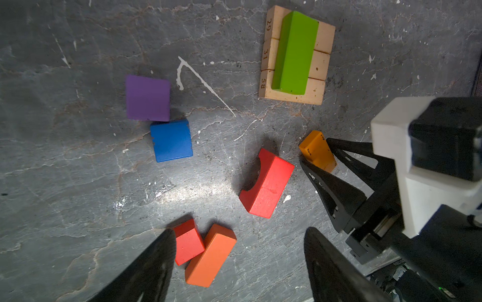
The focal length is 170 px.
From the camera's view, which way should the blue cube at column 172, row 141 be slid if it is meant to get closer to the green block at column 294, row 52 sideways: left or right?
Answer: right
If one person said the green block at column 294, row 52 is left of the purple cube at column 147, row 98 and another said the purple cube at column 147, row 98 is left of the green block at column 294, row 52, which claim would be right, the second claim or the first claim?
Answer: the second claim
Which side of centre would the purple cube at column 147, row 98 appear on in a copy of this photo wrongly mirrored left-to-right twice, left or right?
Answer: left
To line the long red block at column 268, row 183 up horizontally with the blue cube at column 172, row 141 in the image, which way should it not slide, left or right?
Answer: right
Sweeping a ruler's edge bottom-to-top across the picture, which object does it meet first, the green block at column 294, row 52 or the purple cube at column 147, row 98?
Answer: the purple cube
